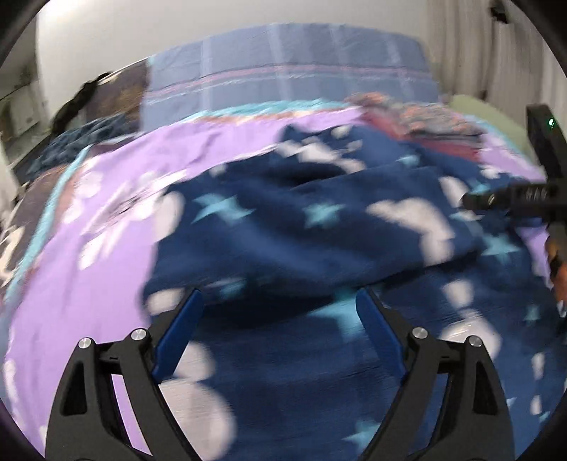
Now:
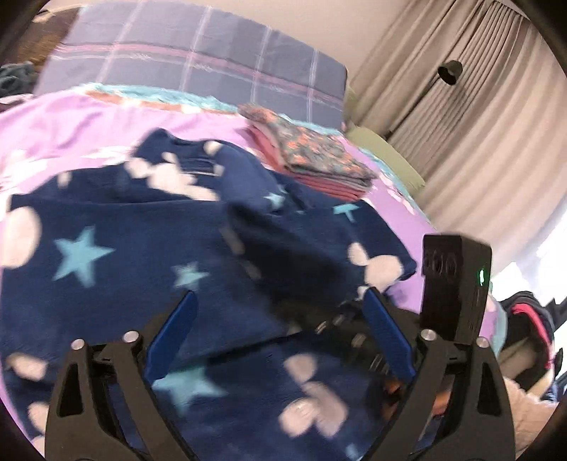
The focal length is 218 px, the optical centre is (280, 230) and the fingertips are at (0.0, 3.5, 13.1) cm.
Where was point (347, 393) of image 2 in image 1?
[500, 320]
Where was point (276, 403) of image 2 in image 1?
[437, 323]
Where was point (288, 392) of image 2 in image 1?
[447, 314]
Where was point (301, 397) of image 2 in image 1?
[459, 319]
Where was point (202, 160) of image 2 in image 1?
[337, 141]
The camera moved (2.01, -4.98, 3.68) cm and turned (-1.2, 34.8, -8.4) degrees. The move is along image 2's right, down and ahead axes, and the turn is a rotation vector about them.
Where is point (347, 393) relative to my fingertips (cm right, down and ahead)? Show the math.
In image 1: (500, 320)
Lens distortion: too large to triangulate
Depth by eye ≈ 15.1 cm
Right of the camera ≈ 6.1 cm
Down from the camera ≈ 14.9 cm
Offset = (right, down, depth) − fingertips = (6.1, 14.9, 15.1) − (0.0, 3.5, 13.1) = (6.1, 11.4, 2.0) cm
Between the fingers? no
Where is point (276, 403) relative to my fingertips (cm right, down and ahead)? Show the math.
In image 1: (437, 323)
Lens distortion: too large to triangulate
Depth by eye ≈ 12.3 cm
Right of the camera ≈ -0.3 cm
Down from the camera ≈ 12.6 cm
Offset = (right, down, depth) − fingertips = (-0.3, 12.6, 12.3) − (0.0, 3.5, 13.1) = (-0.3, 9.1, -0.8) cm
Between the fingers? no
